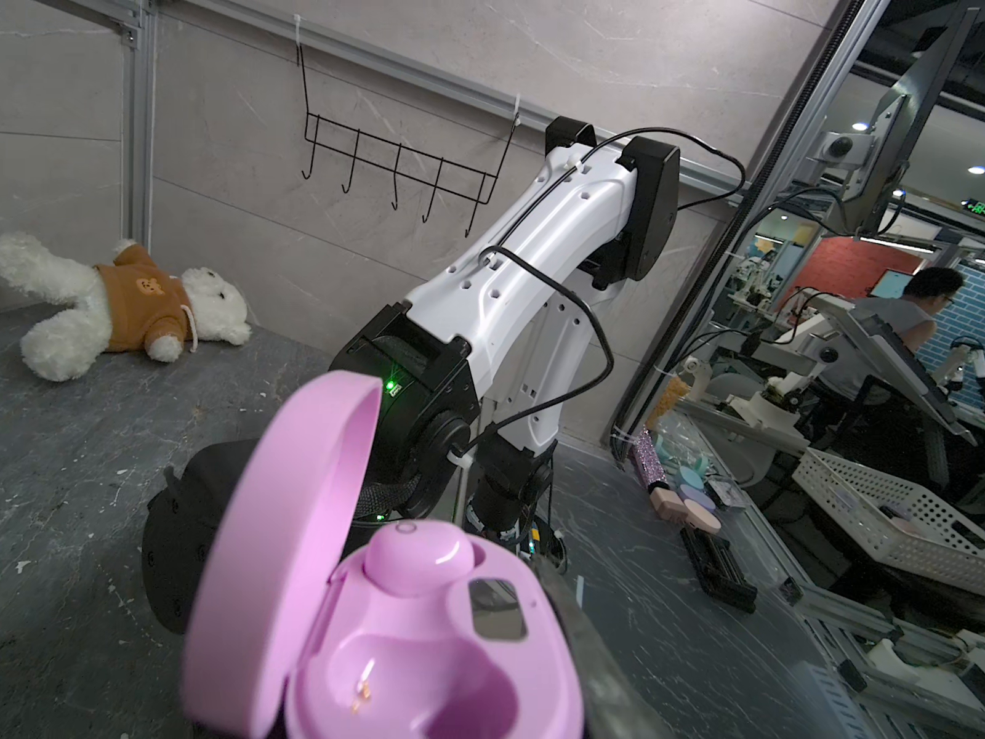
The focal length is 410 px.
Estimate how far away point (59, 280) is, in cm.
55.4
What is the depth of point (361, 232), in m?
0.765
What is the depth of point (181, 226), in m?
0.820
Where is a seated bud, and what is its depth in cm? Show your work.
Location: (418, 555)
Edges: (364, 558), (474, 558)
Size in the image = 474 - 364 = 110 px
Real size: about 2.0 cm
Depth = focal length * real size / size in the image = 410 * 2.0 / 110 = 7.5 cm
